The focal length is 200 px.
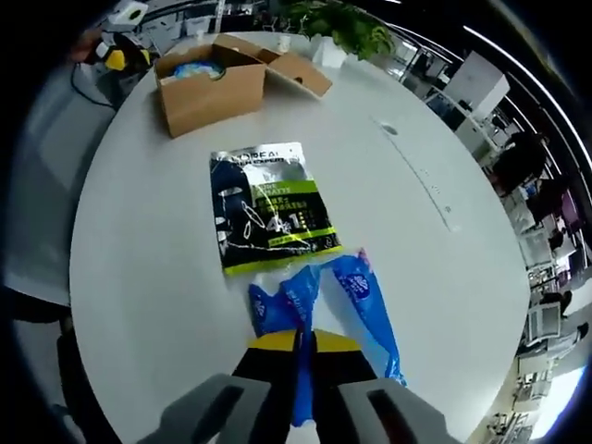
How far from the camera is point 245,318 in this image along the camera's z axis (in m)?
0.152

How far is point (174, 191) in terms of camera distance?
0.595ft

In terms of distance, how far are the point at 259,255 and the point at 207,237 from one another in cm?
5.5

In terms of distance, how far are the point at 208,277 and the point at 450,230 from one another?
1.187 ft

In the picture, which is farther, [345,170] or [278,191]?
[345,170]

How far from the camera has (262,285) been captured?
6.50 inches

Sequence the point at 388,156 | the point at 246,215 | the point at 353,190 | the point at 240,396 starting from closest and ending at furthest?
the point at 240,396 < the point at 246,215 < the point at 353,190 < the point at 388,156

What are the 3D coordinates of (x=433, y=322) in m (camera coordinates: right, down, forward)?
(0.165, 0.108, 0.193)

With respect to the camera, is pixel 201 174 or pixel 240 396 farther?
pixel 201 174

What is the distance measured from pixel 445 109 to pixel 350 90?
403.8 centimetres

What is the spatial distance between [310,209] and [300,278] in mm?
105

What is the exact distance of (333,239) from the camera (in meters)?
0.203

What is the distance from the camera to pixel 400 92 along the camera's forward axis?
60.6 cm

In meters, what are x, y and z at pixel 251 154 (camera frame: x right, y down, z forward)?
(-0.065, -0.103, 0.221)

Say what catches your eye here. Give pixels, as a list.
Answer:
- blue pack [356,305]

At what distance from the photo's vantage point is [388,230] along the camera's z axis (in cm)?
23.0

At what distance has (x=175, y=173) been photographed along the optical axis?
191mm

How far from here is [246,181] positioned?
20.2cm
